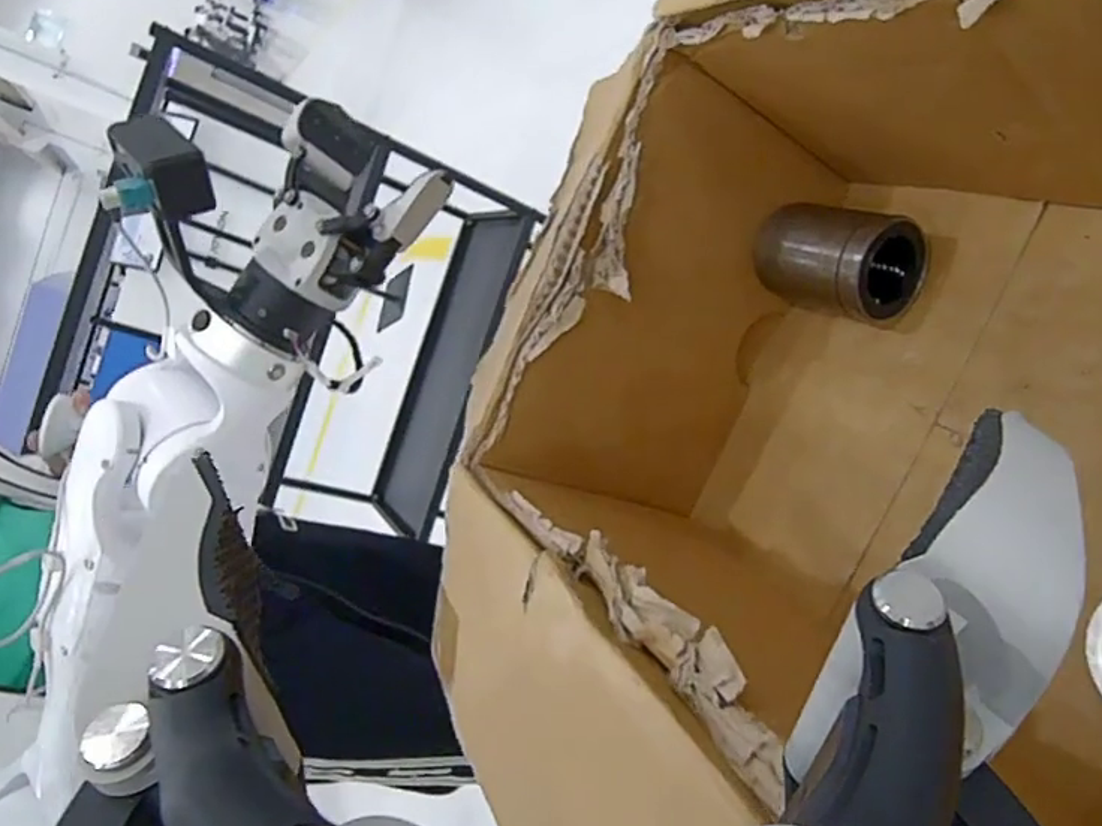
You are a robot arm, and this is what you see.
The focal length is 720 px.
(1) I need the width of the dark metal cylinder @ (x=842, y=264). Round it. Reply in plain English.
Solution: It's about 5 cm across.
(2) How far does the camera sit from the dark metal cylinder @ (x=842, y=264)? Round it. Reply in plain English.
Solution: The dark metal cylinder @ (x=842, y=264) sits about 35 cm away.
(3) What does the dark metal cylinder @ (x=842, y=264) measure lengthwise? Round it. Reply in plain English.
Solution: It's 9 cm long.
